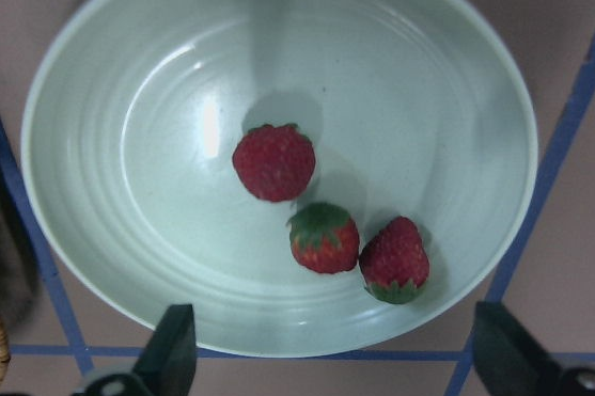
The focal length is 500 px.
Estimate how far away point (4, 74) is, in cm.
19.0
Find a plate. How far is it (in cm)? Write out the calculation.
Pixel: (215, 41)
Edge pixels: (22, 148), (535, 148)
Span in pixels = 535 − 22 = 513 px
Actual span ≈ 18.5 cm
Depth = focal length × actual span ÷ span in pixels = 500 × 18.5 ÷ 513 = 18.0 cm
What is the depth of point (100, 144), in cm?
19.6
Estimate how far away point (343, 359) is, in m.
0.308
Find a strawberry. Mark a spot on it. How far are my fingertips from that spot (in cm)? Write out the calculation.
Where the fingertips would meet: at (334, 315), depth ≈ 15.9 cm
Strawberry: at (273, 158), depth ≈ 18.2 cm
Ahead = object depth − fingertip depth = 18.2 − 15.9 = 2.3 cm
Right of the fingertips ≈ -2.0 cm
Down from the fingertips ≈ -5.2 cm
Distance = √(ahead² + right² + down²) = √(2.3² + (-2.0)² + (-5.2)²) = 6.0 cm
